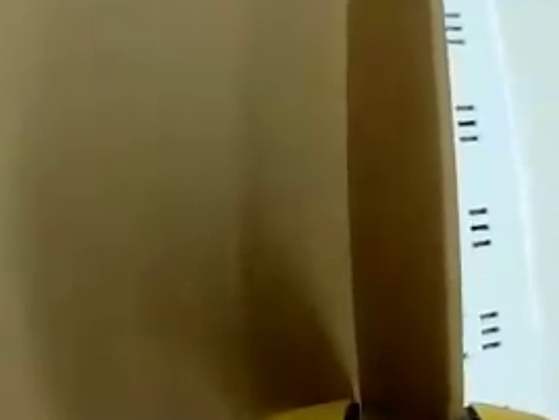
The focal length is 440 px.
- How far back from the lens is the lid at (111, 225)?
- 12.1 cm
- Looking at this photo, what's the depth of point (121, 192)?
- 12.2 cm
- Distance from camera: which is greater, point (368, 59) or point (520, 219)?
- point (520, 219)
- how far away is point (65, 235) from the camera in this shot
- 11.9 cm
